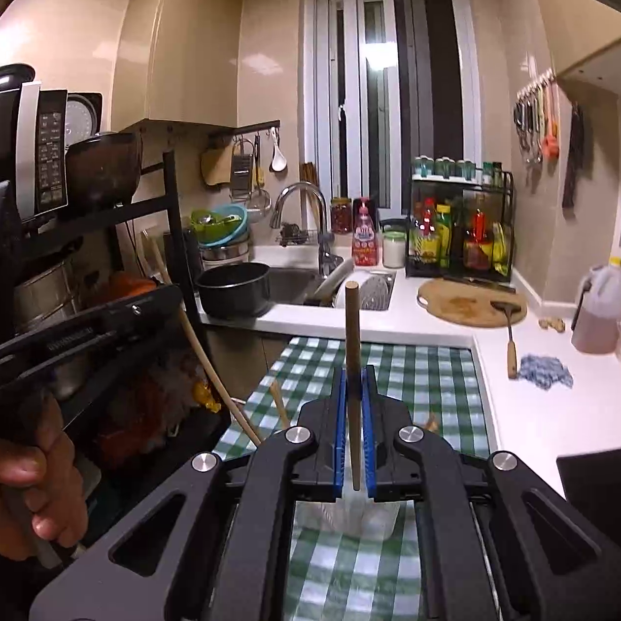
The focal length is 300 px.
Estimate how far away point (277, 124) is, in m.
1.13
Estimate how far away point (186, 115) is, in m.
0.84
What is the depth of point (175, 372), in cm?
90.1
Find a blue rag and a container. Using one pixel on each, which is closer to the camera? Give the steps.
Blue rag: pixel (543, 370), depth ≈ 52.2 cm
Container: pixel (340, 206), depth ≈ 124.2 cm
Compare the depths: 52.2 < 124.2
Closer: blue rag
